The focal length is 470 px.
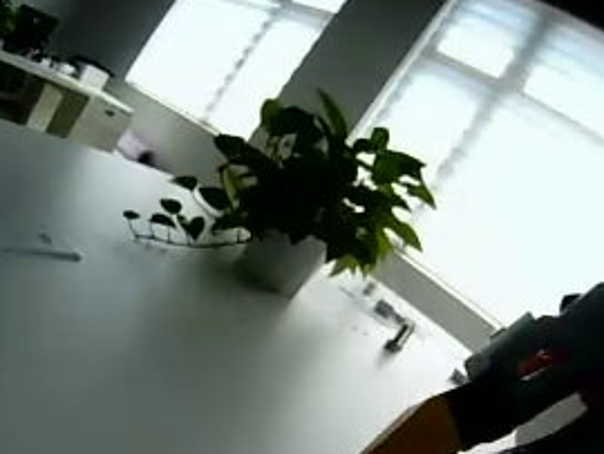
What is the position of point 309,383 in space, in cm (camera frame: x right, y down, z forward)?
(1.0, 19.1, 55.7)

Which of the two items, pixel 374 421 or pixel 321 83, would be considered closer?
pixel 374 421

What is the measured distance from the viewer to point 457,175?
8.331ft

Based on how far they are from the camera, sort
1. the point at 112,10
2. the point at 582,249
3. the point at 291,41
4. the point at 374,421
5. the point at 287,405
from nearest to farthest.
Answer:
the point at 287,405, the point at 374,421, the point at 582,249, the point at 291,41, the point at 112,10

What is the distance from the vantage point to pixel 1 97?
11.394 feet

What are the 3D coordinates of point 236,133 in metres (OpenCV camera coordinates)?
(-0.465, -0.687, 3.347)

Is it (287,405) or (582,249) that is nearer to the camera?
(287,405)

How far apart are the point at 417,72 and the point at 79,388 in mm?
2841

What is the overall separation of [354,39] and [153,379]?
2975 mm

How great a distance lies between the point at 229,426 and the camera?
0.37 meters

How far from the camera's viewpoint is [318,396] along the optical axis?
535 millimetres

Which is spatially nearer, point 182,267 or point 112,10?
point 182,267

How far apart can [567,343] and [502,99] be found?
2.71 metres

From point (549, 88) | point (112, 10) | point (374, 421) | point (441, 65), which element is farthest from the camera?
point (112, 10)

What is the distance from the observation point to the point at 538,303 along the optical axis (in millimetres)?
2204

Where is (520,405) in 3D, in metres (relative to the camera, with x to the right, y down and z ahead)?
(0.073, 0.056, 0.137)

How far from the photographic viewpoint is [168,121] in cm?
357.1

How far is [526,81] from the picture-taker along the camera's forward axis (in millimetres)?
2461

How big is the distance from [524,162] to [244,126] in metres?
1.89

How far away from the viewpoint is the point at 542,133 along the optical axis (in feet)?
7.77

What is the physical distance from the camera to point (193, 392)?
1.266ft

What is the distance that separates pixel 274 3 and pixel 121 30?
1697 millimetres

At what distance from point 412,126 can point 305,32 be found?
117.3 centimetres
